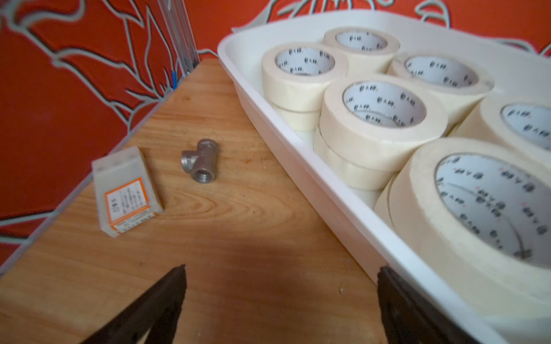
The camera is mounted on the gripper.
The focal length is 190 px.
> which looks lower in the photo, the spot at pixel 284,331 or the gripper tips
the spot at pixel 284,331
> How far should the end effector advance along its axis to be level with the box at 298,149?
around 62 millimetres
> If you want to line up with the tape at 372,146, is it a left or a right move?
right
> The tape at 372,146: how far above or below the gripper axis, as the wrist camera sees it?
up 26 millimetres
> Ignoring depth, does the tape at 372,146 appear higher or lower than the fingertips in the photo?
higher
